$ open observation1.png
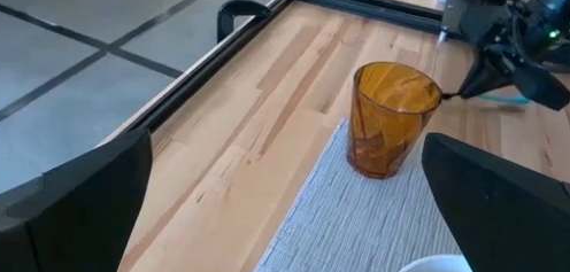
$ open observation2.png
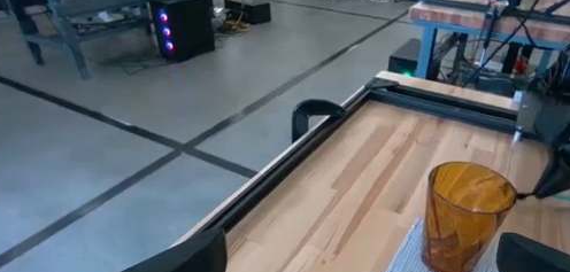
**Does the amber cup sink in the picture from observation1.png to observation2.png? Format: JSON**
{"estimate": "yes"}

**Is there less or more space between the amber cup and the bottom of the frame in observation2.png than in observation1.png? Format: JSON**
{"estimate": "less"}

